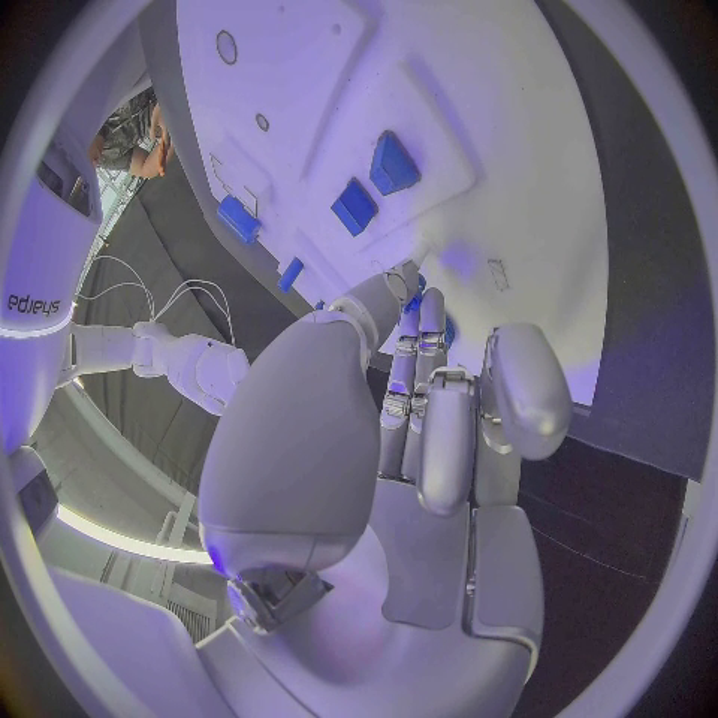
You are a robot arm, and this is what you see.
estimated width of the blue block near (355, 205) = 0.02 metres.
